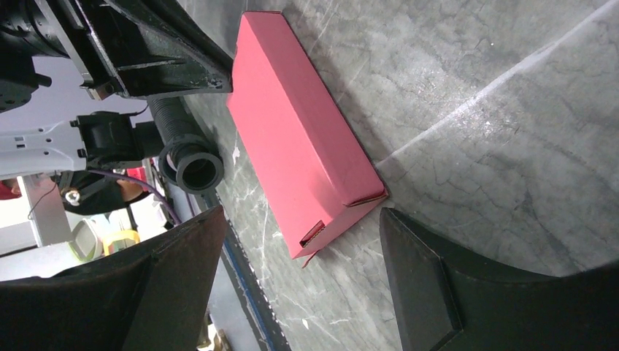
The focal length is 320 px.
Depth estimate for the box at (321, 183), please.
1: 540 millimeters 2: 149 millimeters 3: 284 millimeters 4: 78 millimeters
2: 149 millimeters
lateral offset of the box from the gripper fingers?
right: 9 millimeters
